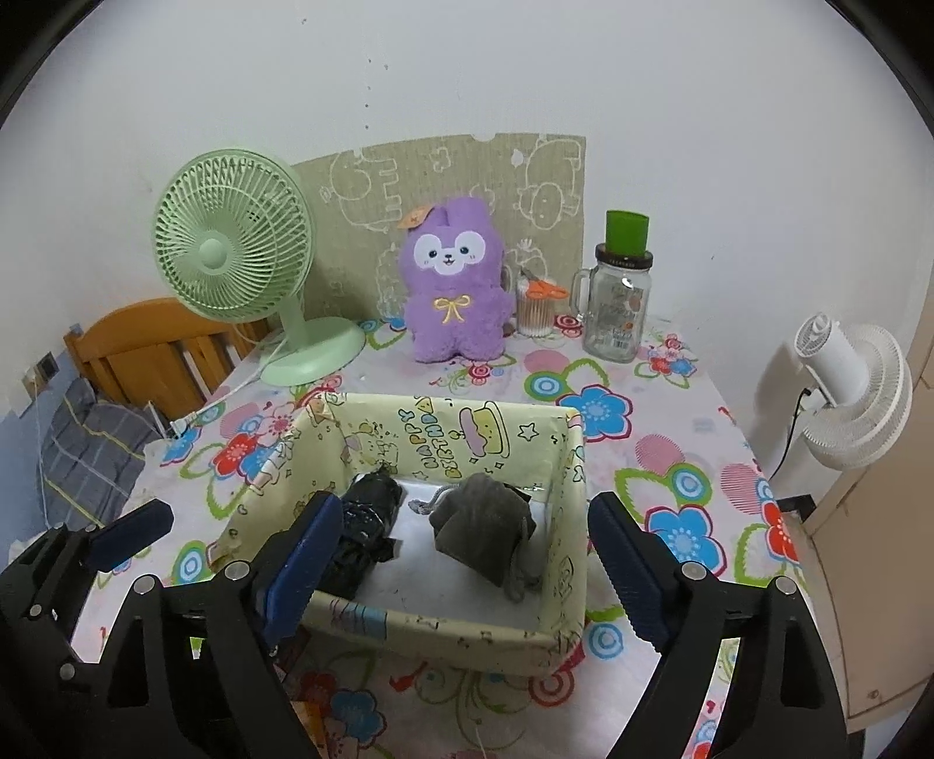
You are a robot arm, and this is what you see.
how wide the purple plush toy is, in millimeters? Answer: 124
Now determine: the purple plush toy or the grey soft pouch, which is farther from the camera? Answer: purple plush toy
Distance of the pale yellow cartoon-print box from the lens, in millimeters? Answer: 192
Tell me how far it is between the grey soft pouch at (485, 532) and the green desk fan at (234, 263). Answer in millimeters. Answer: 352
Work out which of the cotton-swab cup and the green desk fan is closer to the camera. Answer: green desk fan
